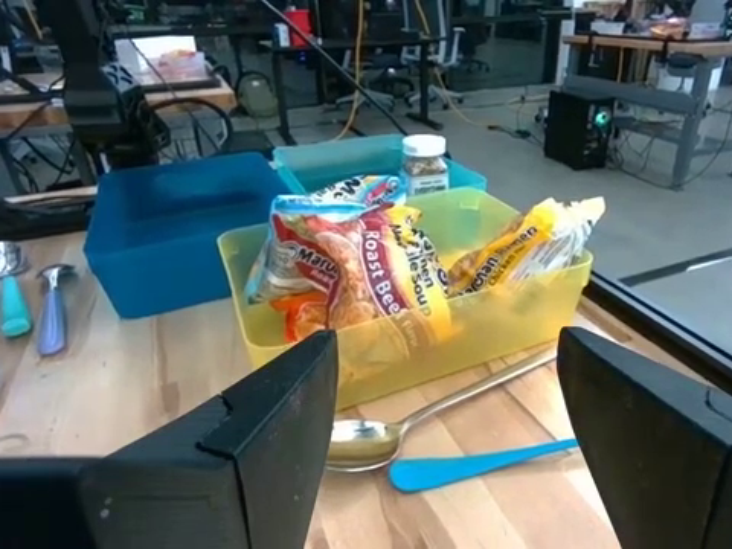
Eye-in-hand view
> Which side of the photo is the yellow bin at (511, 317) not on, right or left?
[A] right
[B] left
B
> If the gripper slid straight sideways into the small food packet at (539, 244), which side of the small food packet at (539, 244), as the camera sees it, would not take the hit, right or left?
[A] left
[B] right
B
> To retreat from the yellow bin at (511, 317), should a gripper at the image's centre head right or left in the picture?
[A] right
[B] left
B
